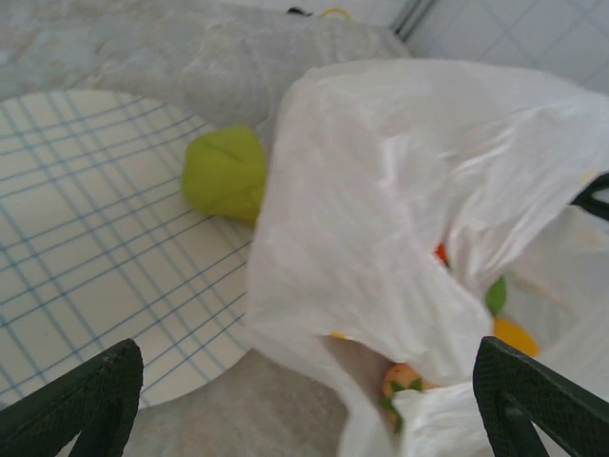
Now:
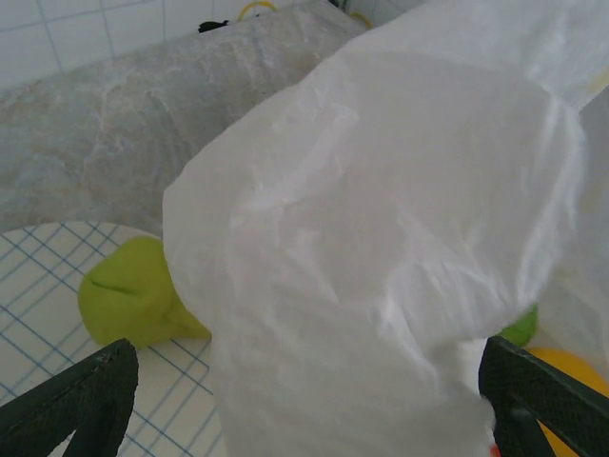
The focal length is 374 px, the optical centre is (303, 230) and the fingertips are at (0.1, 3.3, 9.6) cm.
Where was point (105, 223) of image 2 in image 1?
[197, 117]
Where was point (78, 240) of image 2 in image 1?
[172, 122]
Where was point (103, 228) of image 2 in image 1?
[194, 121]
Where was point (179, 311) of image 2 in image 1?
[258, 192]
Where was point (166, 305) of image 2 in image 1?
[255, 181]
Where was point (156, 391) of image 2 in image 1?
[212, 255]
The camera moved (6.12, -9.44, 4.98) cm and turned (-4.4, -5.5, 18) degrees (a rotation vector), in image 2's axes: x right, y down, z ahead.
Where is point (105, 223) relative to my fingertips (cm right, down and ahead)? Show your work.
Match in image 1: (197, 117)
Lens distortion: small
Without the rotation = (197, 117) rotated by (4.4, 5.5, -18) degrees = (199, 122)
Parallax in y = 122 - 223 = -101 px
Pixels from centre = 122 - 230 = -108 px
Depth = (focal length · move down - pixels from centre · move ahead) / parallax = (374 · (-9.44) - (-108) · 4.98) / (-101) = (-3530.56 - (-537.84)) / (-101) = -2992.72 / (-101) = 29.6 cm
Right of the camera = (x - centre x) · depth / focal length = (105 - 303) · 29.6 / 374 = -15.7 cm
Down from the camera = (y - centre y) · depth / focal length = (223 - 230) · 29.6 / 374 = -0.6 cm
Offset = (right, down, depth) - fingertips = (-15.7, -0.6, 29.6) - (0.1, 3.3, 9.6) = (-15.8, -3.9, 20.0) cm
Would closing now pinch that exact spot? no
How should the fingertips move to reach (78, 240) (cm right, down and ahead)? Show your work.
Match in image 1: (172, 122)
Lens distortion: small
Without the rotation = (172, 122) rotated by (4.4, 5.5, -18) degrees = (178, 135)
Parallax in y = 135 - 240 = -105 px
Pixels from centre = 135 - 230 = -95 px
Depth = (focal length · move down - pixels from centre · move ahead) / parallax = (374 · (-9.44) - (-95) · 4.98) / (-105) = (-3530.56 - (-473.1)) / (-105) = -3057.46 / (-105) = 29.1 cm
Right of the camera ≈ -17.7 cm
Down from the camera ≈ 0.8 cm
Offset = (right, down, depth) - fingertips = (-17.7, 0.8, 29.1) - (0.1, 3.3, 9.6) = (-17.8, -2.5, 19.5) cm
Would closing now pinch that exact spot? no
